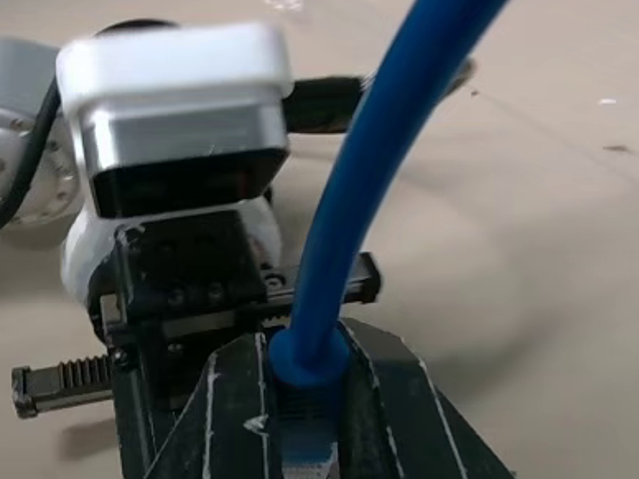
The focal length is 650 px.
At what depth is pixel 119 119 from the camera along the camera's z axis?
124 mm

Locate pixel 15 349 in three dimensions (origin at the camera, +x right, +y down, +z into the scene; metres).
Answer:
(-0.102, 0.037, 0.207)

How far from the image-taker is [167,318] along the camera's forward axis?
0.149m

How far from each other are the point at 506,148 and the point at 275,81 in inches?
7.95

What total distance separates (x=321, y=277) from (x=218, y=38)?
0.076 m

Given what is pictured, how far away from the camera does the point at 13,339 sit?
21.1cm

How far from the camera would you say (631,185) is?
0.946ft

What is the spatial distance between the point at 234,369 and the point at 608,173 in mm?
257

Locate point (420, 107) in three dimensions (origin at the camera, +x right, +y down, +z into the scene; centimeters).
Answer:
(0.9, -1.2, 6.3)

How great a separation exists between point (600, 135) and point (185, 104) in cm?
25.0

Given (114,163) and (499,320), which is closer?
(114,163)

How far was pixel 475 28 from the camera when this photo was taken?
60 millimetres

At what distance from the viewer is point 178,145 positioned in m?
0.128

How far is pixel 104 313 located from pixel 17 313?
3.16 inches

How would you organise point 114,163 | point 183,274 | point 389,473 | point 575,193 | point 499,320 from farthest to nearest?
point 575,193, point 499,320, point 183,274, point 114,163, point 389,473

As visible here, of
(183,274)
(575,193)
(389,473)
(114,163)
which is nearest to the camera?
(389,473)

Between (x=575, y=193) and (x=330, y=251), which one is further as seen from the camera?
(x=575, y=193)

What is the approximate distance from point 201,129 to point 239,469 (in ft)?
0.266

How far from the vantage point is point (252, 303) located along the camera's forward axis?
0.158m

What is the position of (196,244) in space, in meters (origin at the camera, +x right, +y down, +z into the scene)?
(-0.030, 0.001, 0.159)

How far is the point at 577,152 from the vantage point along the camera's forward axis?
30.9 centimetres

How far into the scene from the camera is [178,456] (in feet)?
0.215

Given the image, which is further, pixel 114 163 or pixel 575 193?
pixel 575 193
